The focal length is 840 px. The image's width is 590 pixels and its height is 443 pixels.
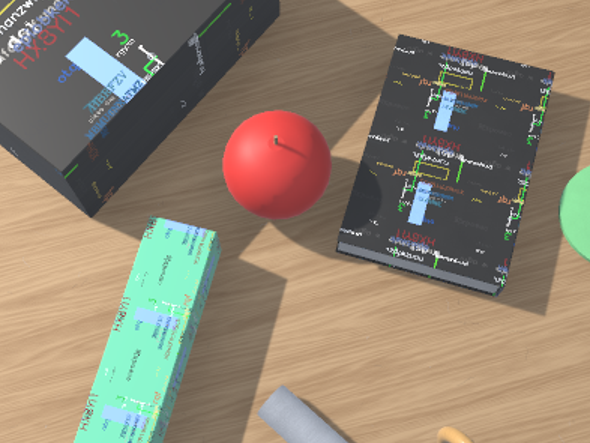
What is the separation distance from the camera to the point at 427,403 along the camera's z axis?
0.583 meters

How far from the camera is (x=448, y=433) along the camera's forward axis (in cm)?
50.4

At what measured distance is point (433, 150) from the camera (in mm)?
622

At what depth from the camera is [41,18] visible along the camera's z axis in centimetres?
59.2

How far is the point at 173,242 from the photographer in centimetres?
58.0

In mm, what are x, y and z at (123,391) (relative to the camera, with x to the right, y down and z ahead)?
(-113, 112, 544)

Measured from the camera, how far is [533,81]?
2.104 feet

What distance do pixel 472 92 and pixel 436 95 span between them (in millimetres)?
27

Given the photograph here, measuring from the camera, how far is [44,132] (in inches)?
22.07

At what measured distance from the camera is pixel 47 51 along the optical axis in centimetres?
58.2

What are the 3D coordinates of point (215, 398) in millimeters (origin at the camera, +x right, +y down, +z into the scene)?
(-56, 124, 583)
